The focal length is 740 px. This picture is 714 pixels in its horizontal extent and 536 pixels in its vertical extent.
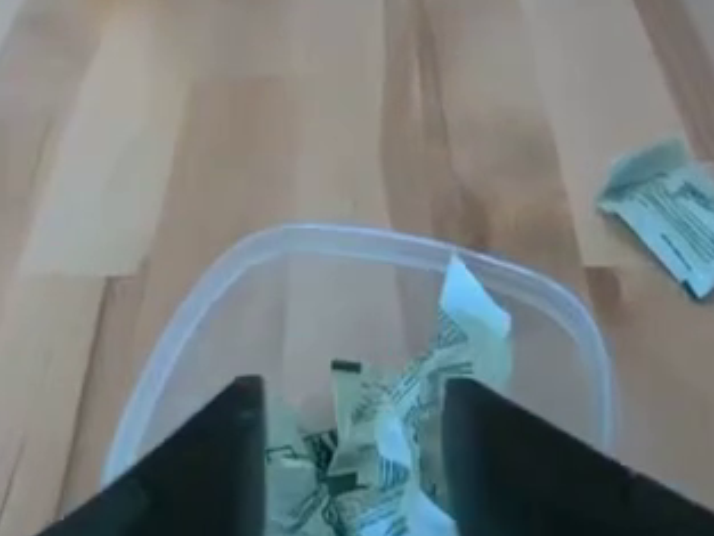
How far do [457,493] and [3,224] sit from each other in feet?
0.647

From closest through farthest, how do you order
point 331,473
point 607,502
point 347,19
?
point 607,502 < point 331,473 < point 347,19

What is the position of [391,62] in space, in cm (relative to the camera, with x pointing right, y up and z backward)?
(1.2, 7.9, -28.7)

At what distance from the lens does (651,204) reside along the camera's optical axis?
229mm

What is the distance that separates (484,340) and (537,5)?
207mm

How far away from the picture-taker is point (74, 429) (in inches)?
7.52

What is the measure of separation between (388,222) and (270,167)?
0.155 ft

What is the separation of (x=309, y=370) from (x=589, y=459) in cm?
12.9

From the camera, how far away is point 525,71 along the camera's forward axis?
28.2 cm

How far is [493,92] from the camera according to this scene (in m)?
0.275

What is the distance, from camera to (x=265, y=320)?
0.699ft

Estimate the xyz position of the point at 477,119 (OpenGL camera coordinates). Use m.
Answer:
(0.042, 0.052, -0.266)

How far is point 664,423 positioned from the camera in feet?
0.632

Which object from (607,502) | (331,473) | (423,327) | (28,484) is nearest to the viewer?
(607,502)

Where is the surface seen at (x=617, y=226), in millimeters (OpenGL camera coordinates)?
(78, 12, -234)

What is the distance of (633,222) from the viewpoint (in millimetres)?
228

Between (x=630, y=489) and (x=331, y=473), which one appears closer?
(x=630, y=489)

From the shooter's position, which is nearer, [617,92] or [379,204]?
[379,204]

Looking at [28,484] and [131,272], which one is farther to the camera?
[131,272]

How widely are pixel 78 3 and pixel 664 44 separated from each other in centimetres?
24.4

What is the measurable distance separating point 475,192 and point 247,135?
3.26 inches

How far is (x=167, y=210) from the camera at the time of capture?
0.241 metres

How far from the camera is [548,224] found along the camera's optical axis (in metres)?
0.235
